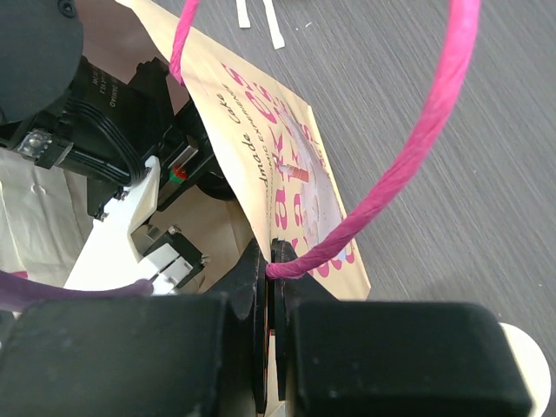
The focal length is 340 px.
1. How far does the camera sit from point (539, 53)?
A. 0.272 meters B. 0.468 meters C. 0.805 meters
B.
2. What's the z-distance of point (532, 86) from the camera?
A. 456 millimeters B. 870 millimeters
A.
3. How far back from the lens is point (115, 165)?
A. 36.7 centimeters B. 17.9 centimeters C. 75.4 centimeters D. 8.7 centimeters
B.
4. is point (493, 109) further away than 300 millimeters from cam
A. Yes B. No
A.
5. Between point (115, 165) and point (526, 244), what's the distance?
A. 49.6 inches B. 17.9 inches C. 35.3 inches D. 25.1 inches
B.
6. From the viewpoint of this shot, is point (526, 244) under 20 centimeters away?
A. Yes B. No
B.
